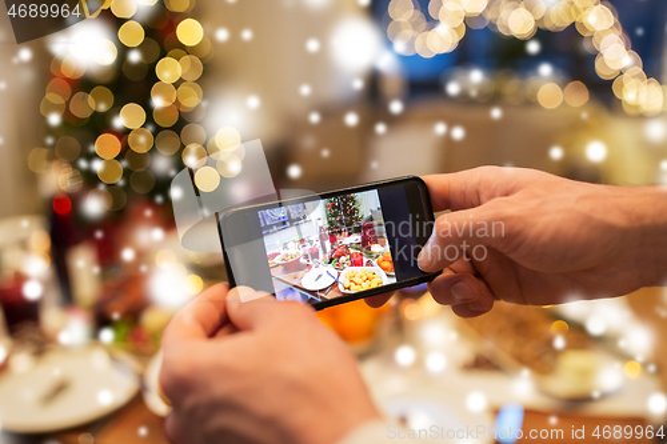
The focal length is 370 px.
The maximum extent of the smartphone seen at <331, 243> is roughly 12.9 cm.
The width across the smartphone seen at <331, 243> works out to 6.8 cm.
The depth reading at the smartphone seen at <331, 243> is 23.1 cm.
